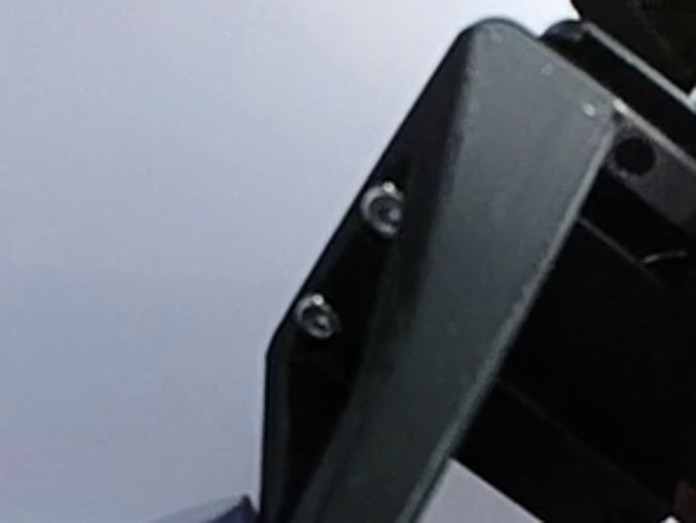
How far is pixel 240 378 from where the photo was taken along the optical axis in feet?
2.55

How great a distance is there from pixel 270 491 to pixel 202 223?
0.71 m

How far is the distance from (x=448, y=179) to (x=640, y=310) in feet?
0.16

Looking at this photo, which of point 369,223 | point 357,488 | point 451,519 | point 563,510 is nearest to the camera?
point 357,488

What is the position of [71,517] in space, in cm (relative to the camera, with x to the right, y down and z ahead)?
(-31.0, 27.7, 80.5)

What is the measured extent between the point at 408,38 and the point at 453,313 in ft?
2.37

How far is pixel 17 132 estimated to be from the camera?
31.84 inches

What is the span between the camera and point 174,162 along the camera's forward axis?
0.78 m

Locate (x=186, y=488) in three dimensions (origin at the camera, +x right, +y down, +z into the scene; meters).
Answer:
(-0.170, 0.234, 0.786)

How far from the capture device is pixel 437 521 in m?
0.75

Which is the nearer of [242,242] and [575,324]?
[575,324]

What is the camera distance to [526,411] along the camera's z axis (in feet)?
0.39

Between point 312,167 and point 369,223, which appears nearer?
point 369,223

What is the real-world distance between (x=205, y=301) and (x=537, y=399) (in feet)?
2.24

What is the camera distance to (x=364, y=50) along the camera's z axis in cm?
75.9

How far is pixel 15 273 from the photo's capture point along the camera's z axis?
0.81m

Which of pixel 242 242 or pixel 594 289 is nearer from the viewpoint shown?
pixel 594 289

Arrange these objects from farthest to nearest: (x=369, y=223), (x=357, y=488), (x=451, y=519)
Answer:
(x=451, y=519) > (x=369, y=223) > (x=357, y=488)

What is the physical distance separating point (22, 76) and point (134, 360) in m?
0.34

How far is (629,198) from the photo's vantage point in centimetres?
10.7

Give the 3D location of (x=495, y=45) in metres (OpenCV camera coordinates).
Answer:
(0.016, -0.024, 0.086)

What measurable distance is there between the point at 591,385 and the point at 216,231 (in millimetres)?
683

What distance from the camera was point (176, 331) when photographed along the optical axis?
785 millimetres
